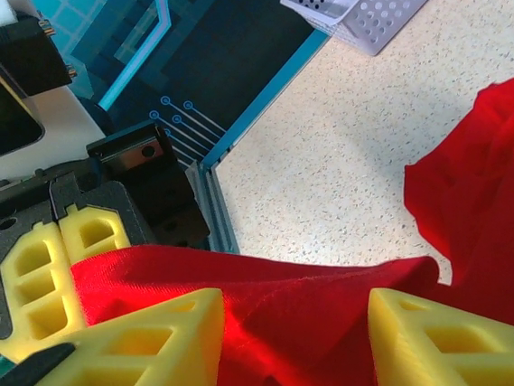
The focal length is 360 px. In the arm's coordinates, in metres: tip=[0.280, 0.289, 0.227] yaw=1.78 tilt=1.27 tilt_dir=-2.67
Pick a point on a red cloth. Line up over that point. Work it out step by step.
Red cloth: at (492, 195)
Where the gripper would land: (299, 307)
Error right in the image ≈ 0.038 m
Error up in the image ≈ 0.119 m
Image right, in the arm's axes = (cos(yaw), sin(yaw)) = (cos(1.78), sin(1.78)) = (-0.208, 0.978)
Image up, in the arm's axes = (-sin(yaw), cos(yaw)) = (-0.978, -0.208)
Move = error right × image right + error up × image up = 0.038 × (-0.208, 0.978) + 0.119 × (-0.978, -0.208) = (-0.124, 0.012) m
Goal = tip + move = (0.280, 0.289) + (-0.124, 0.012) = (0.156, 0.301) m
Length of the move = √((-0.124)² + 0.012²) = 0.125 m
Already lined up (within 0.02 m)? 0.125 ≥ 0.02, so no
